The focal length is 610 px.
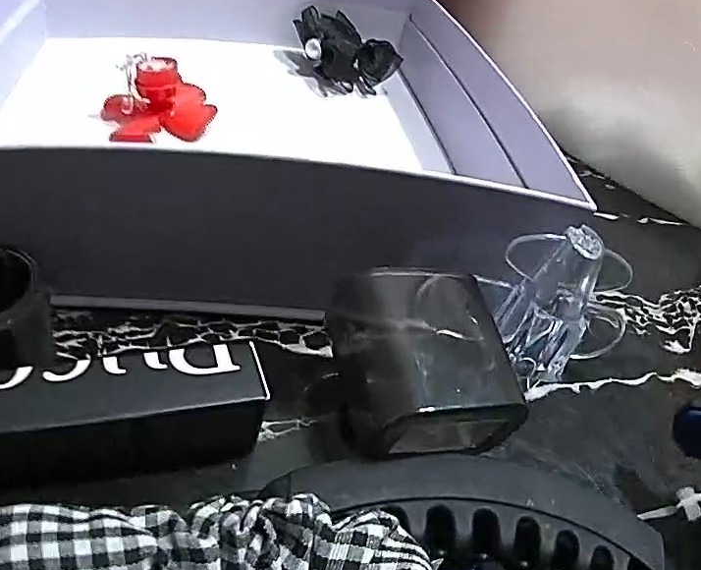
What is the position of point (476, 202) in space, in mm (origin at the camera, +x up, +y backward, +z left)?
(24, -170, -37)

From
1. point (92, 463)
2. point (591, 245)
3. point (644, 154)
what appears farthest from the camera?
point (644, 154)

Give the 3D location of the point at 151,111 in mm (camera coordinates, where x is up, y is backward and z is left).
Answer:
(79, -249, 83)

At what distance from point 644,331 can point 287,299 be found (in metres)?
0.159

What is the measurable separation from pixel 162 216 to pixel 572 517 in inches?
5.40

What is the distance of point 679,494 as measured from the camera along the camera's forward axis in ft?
0.601

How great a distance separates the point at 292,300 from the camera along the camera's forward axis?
18.9cm

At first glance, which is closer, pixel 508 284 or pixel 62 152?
pixel 62 152

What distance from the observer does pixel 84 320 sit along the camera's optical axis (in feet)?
0.565

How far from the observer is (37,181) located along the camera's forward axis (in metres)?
0.143

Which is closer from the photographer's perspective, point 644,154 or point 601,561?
point 601,561

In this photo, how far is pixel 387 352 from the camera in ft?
0.480

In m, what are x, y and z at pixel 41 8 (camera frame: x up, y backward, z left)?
(0.168, -0.290, 0.164)

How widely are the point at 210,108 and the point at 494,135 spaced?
12.3 cm

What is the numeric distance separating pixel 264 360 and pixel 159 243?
4.7 centimetres

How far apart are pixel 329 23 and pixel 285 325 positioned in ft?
0.703

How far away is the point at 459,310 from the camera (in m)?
0.163

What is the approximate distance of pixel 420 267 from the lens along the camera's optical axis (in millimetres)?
186

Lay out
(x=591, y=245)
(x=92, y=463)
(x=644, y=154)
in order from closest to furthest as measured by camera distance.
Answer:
(x=92, y=463) < (x=591, y=245) < (x=644, y=154)

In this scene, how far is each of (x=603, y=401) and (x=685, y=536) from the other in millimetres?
57

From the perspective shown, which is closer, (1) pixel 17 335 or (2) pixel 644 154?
(1) pixel 17 335

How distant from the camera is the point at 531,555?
0.451 feet

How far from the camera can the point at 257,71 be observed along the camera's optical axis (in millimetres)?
315
